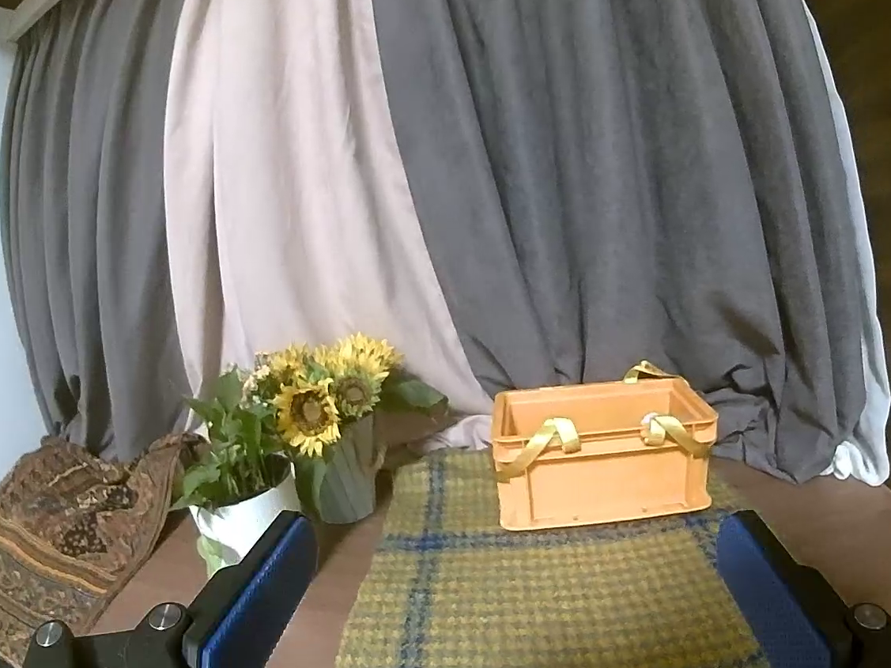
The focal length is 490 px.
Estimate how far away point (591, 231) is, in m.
0.692
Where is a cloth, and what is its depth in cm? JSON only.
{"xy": [292, 221], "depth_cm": 69.2}
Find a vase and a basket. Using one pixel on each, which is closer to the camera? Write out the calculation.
Vase: pixel (230, 531), depth ≈ 43.7 cm
Basket: pixel (577, 453), depth ≈ 58.4 cm
Comparison: 43.7 < 58.4
Closer to the camera: vase
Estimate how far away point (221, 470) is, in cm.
47.0
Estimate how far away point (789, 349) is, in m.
0.664
